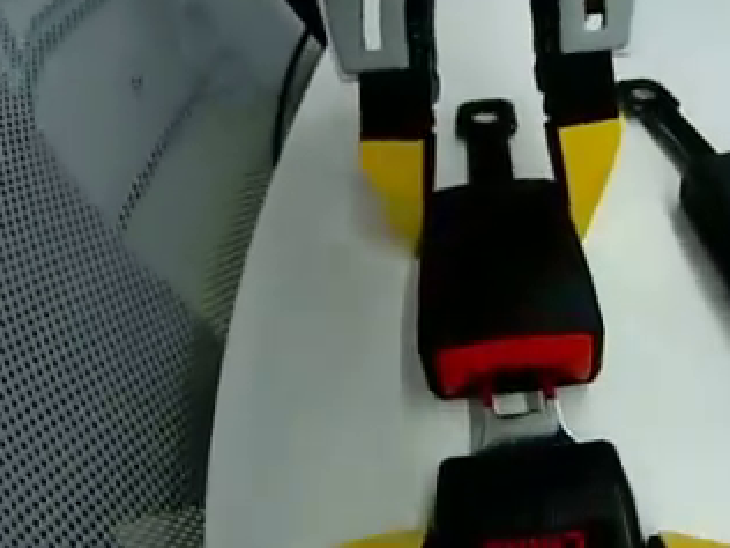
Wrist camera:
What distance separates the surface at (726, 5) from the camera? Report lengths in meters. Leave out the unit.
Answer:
0.283
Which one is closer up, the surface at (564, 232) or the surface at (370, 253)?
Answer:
surface at (564, 232)
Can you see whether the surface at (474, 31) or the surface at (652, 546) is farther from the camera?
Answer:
surface at (474, 31)
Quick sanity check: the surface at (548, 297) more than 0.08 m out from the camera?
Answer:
Yep.
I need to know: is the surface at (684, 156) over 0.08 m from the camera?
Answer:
Yep.
